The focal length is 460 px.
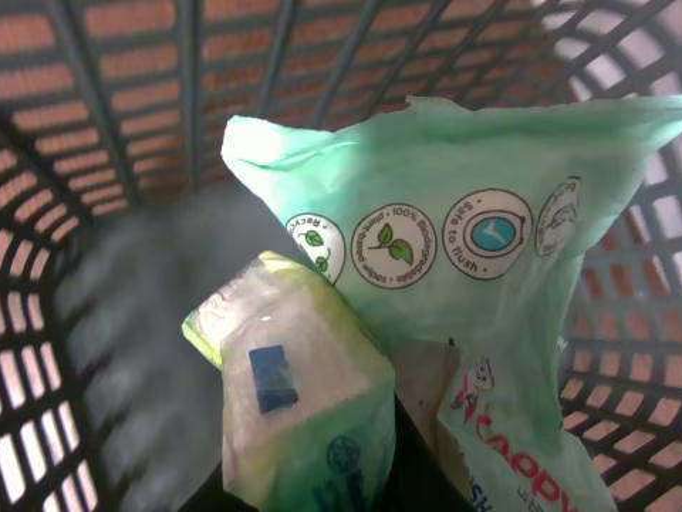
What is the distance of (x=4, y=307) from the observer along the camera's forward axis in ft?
0.716

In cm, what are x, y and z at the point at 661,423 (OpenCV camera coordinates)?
(19.9, 10.4, 29.4)

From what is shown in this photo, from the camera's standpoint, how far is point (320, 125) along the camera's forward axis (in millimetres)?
269

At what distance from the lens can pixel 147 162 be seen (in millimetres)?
235

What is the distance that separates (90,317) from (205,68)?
0.187 meters

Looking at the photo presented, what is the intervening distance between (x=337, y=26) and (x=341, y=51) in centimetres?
2.0

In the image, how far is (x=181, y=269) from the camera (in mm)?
306

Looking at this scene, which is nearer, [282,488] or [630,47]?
[282,488]

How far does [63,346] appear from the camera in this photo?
272 mm

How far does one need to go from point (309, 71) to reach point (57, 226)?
169mm

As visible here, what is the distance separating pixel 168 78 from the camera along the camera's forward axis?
0.175m

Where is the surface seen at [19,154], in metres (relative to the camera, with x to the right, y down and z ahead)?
(-0.133, -0.042, 0.183)

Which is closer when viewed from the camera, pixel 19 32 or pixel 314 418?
pixel 314 418

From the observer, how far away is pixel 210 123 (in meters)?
0.221

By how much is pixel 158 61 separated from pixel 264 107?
69mm

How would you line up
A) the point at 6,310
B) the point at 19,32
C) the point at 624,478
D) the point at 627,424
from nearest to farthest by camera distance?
the point at 19,32 < the point at 6,310 < the point at 624,478 < the point at 627,424

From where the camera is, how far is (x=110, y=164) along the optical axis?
0.222 m
